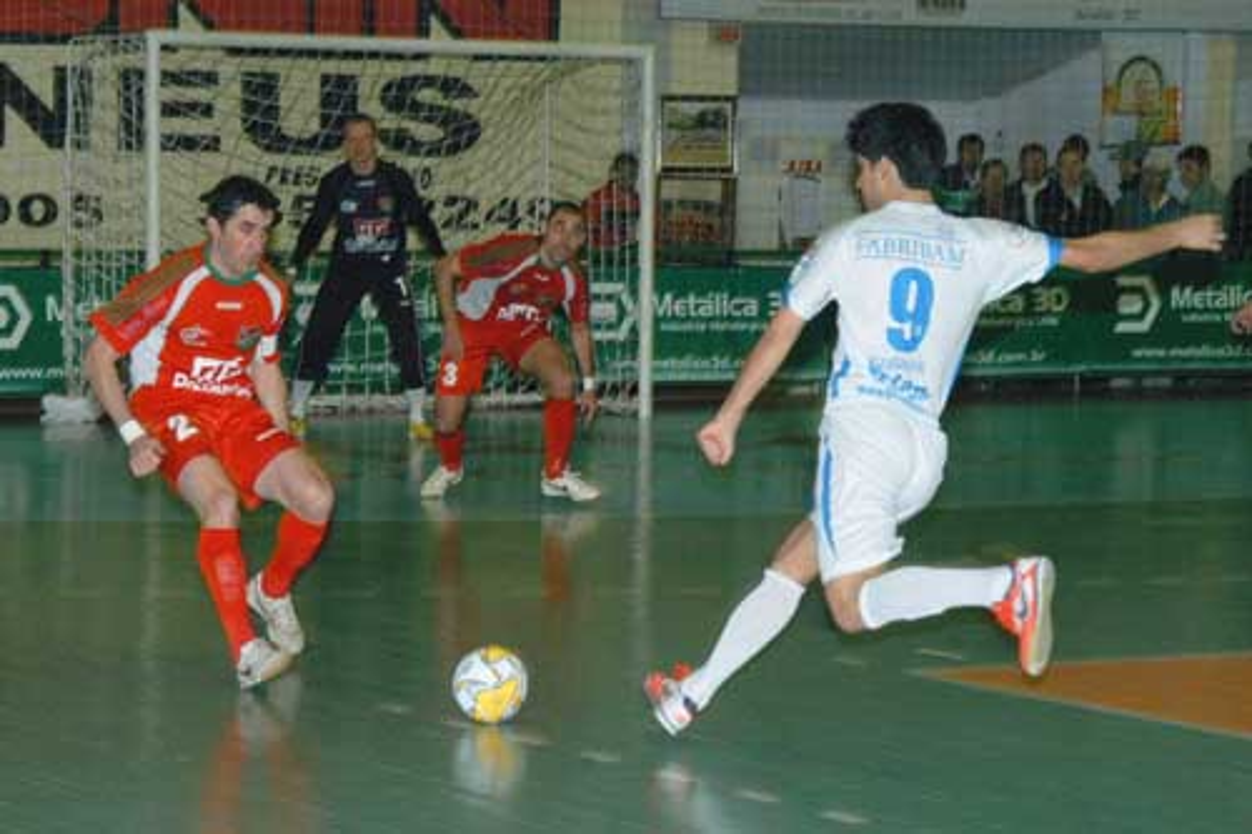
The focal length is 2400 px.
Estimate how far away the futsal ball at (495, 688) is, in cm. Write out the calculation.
Edges: (490, 644), (490, 724)
Actual size ≈ 25.2 cm
Size in pixels = 724 − 644 = 80 px
Depth = focal length × actual size / size in pixels = 2400 × 25.2 / 80 = 756.0 cm
